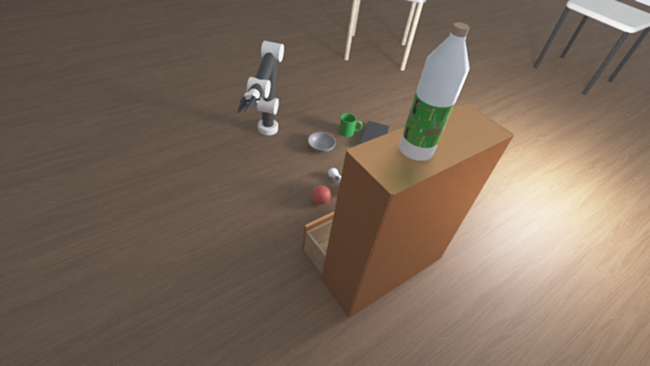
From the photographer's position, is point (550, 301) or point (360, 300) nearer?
point (360, 300)

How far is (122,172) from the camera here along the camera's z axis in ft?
5.254

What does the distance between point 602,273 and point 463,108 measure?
1002 mm

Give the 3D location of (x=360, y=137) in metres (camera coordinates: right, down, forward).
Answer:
(0.186, -0.235, 1.944)

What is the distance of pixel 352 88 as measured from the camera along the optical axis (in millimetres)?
2270

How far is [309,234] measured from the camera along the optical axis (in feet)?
4.365

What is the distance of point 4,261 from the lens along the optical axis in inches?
49.89

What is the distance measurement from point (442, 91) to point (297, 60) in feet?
5.946

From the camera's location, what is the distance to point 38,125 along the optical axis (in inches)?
68.71

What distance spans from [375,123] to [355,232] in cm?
108.7

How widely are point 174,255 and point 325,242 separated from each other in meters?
0.554

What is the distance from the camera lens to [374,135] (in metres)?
1.917

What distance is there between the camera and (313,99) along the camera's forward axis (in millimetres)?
2138

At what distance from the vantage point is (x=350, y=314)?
1.242 m

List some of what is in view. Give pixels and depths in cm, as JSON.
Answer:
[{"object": "bottle", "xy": [436, 95], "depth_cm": 78.3}, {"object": "bowl", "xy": [321, 141], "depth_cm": 187.7}, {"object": "mug", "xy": [348, 125], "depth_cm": 188.0}]

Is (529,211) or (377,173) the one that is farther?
(529,211)

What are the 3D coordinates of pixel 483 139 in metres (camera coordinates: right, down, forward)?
(0.422, -0.115, 0.999)

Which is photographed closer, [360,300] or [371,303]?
[360,300]
